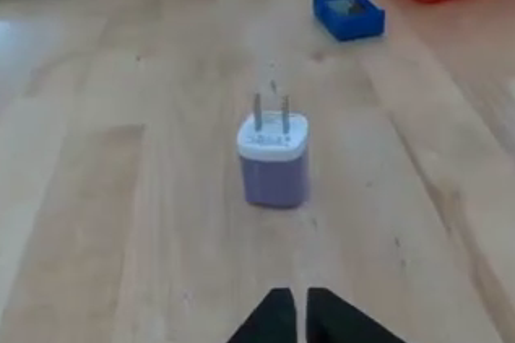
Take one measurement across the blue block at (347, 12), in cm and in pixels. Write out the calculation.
Actual size ≈ 4.7 cm
Endpoints: (318, 17), (379, 8)
Size in pixels = √((379 - 318)² + (17 - 8)²) = 62 px
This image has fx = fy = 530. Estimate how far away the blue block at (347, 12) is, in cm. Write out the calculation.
Distance from the camera = focal length × actual size / size in pixels = 530 × 4.7 / 62 = 40.2 cm
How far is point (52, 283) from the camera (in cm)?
22.3
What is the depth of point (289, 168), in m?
0.232
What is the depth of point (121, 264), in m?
0.228
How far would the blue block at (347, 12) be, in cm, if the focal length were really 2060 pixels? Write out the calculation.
Distance from the camera = focal length × actual size / size in pixels = 2060 × 4.7 / 62 = 156.2 cm
